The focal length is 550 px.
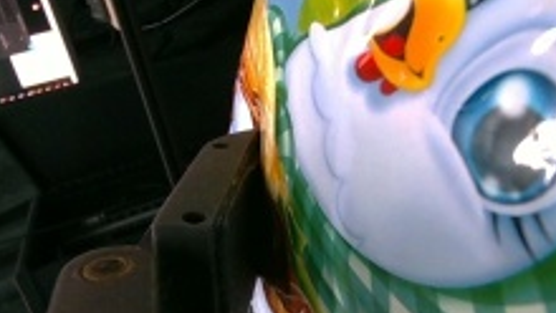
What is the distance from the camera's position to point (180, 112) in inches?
80.58

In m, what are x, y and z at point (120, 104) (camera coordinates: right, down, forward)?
(-0.509, -0.169, 1.899)

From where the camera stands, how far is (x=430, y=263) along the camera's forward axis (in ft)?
0.213

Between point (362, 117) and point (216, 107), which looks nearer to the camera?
point (362, 117)

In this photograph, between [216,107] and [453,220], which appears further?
[216,107]

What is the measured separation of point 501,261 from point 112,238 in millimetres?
2330

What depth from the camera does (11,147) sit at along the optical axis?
6.179 feet

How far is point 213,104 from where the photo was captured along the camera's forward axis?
6.836ft

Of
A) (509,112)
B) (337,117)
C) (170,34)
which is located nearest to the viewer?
(509,112)

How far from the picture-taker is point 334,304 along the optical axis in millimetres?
85

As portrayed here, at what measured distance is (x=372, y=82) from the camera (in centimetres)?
7.1

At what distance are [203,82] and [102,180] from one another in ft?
2.050

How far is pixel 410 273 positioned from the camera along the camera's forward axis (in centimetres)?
6.8

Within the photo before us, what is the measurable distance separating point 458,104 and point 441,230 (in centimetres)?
1.5

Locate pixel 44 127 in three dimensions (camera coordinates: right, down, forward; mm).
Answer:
(-728, -90, 1852)

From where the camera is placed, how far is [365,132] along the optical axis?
0.072 meters

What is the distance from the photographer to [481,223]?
0.058 meters

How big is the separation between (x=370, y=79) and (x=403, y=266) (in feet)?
0.081

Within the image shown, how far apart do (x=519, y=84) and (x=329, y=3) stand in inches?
1.30

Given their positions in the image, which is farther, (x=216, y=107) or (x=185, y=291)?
(x=216, y=107)

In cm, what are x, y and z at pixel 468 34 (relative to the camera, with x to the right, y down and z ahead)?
(2.1, -1.3, 5.8)

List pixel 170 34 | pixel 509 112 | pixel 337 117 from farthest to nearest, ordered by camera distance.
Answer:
pixel 170 34, pixel 337 117, pixel 509 112

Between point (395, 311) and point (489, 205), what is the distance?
0.074 feet
